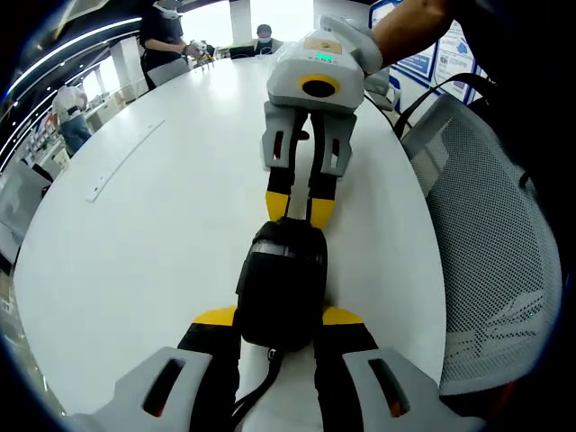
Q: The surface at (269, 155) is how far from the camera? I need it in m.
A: 0.160 m.
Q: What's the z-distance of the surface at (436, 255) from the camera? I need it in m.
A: 0.184 m.
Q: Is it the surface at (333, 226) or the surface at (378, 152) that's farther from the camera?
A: The surface at (378, 152).
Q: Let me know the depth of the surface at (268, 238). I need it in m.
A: 0.097 m.
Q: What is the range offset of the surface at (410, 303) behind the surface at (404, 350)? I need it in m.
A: 0.028 m.
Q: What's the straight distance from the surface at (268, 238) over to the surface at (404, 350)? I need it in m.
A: 0.177 m.
